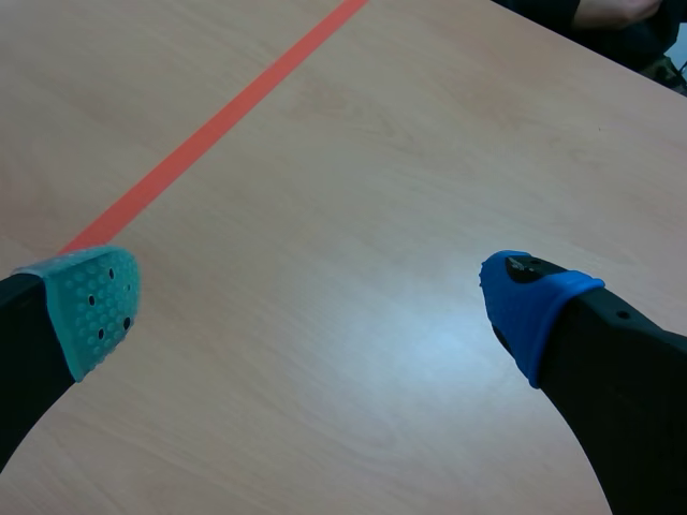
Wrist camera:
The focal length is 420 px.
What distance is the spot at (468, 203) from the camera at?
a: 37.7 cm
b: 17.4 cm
a: 37.7 cm
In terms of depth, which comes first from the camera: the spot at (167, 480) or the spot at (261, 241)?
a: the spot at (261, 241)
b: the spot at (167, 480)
b: the spot at (167, 480)
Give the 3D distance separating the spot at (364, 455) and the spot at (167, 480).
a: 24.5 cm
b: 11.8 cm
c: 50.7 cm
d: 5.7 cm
b: 11.8 cm
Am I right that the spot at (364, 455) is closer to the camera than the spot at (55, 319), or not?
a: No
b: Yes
a: No
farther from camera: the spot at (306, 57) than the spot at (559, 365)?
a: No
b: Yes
b: Yes
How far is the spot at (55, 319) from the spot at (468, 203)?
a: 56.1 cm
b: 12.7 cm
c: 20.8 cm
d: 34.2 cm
d: 34.2 cm
